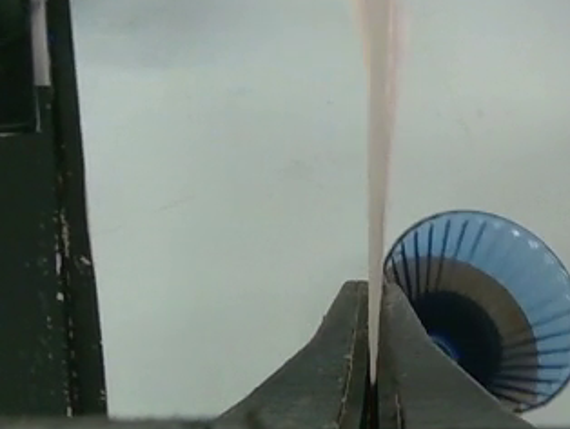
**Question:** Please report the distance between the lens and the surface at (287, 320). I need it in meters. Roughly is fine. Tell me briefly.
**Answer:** In camera coordinates, the surface at (287, 320) has a depth of 0.50 meters.

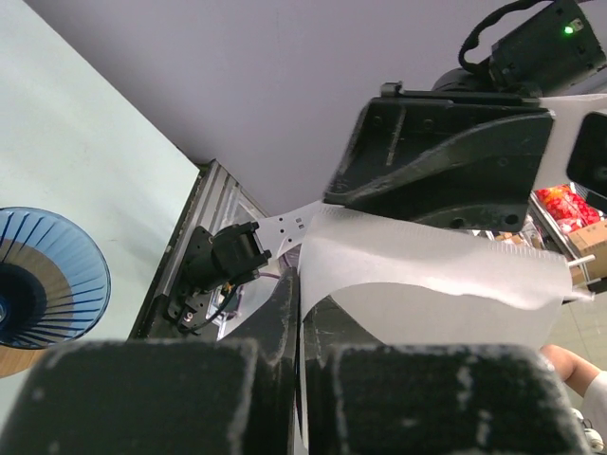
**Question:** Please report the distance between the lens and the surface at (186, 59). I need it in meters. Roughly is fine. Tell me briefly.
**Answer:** In camera coordinates, the surface at (186, 59) has a depth of 0.69 meters.

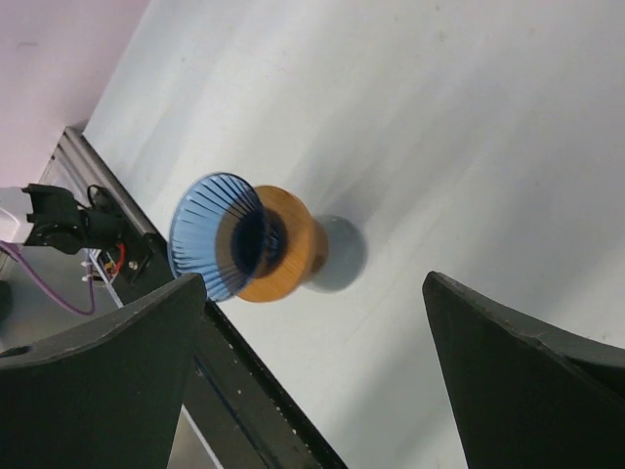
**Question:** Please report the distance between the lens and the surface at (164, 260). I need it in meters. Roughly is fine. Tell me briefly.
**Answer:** In camera coordinates, the surface at (164, 260) has a depth of 0.59 meters.

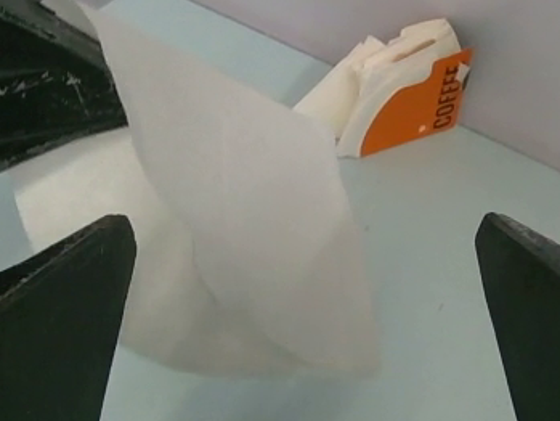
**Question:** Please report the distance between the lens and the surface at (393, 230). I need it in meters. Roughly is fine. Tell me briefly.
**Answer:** In camera coordinates, the surface at (393, 230) has a depth of 0.67 meters.

